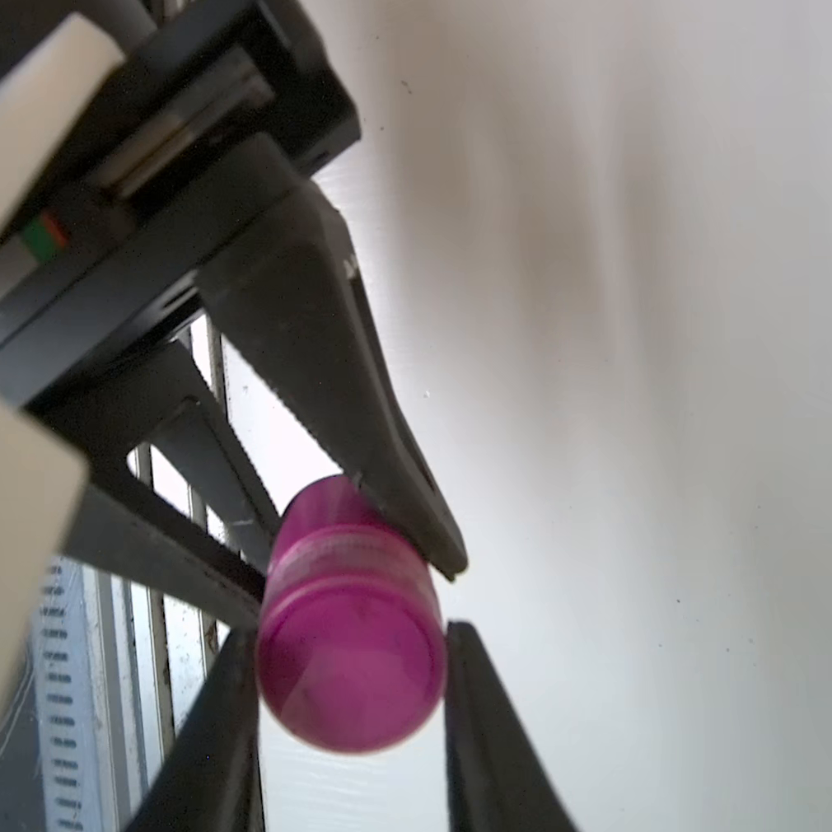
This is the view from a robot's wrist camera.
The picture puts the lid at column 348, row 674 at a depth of 9.3 centimetres.
